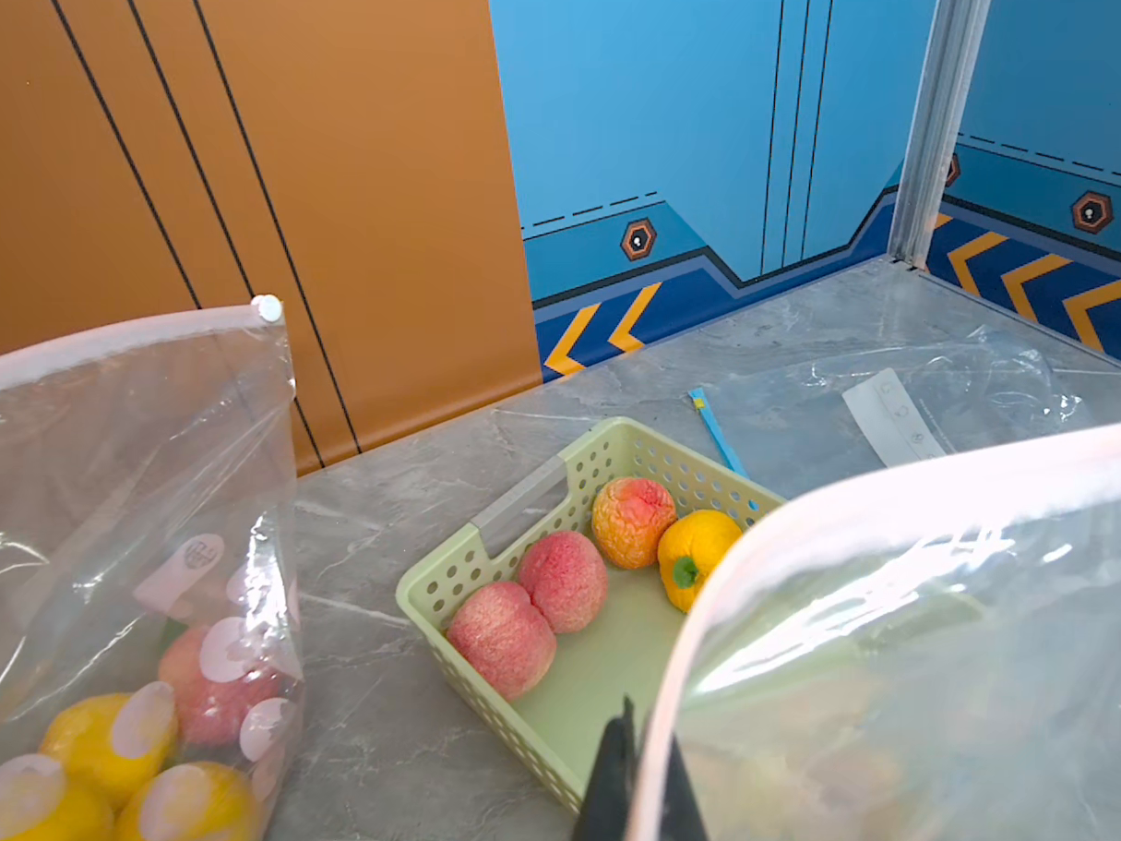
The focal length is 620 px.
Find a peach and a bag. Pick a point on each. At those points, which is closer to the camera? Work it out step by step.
Peach: at (498, 632), depth ~ 37.3 cm
Bag: at (37, 517), depth ~ 25.3 cm
Comparison: 25.3 < 37.3
Answer: bag
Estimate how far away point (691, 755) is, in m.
0.263
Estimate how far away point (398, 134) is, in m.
0.511
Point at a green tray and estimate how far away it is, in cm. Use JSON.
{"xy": [609, 664], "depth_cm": 41.6}
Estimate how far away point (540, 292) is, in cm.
65.4
